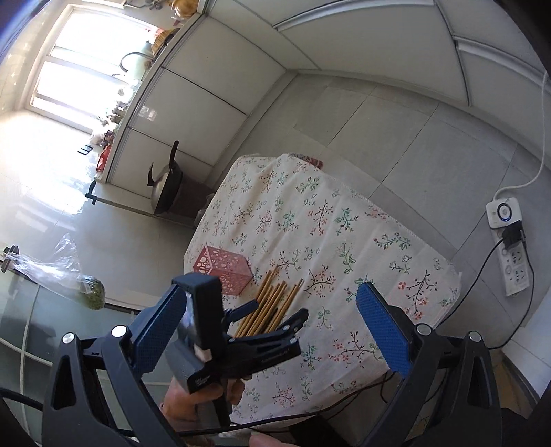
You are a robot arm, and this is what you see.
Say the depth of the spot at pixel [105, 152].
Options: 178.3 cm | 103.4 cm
103.4 cm
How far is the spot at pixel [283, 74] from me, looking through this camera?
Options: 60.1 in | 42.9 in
42.9 in
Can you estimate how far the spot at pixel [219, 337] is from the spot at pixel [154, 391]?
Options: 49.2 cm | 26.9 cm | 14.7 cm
49.2 cm
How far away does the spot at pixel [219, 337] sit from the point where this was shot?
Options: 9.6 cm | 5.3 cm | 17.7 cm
17.7 cm
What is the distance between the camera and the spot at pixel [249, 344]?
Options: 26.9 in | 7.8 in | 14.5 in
7.8 in
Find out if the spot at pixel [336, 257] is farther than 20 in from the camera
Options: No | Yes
No
